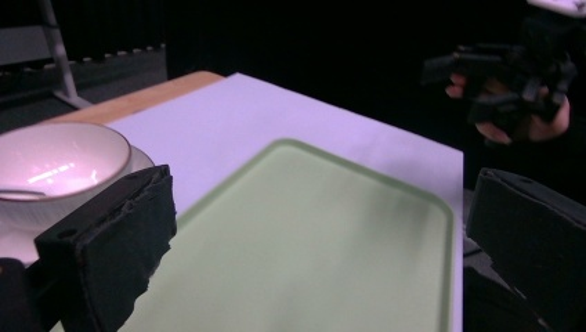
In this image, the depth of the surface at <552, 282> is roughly 0.06 m.
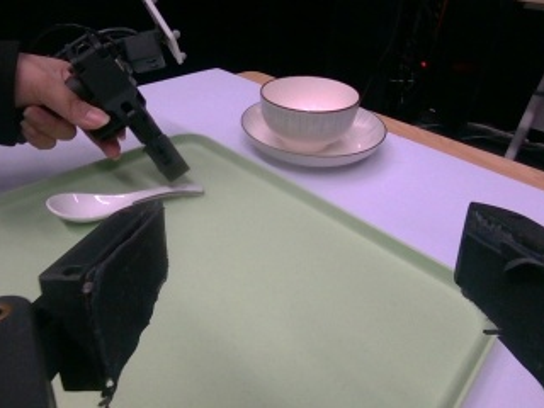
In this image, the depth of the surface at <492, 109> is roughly 1.90 m.
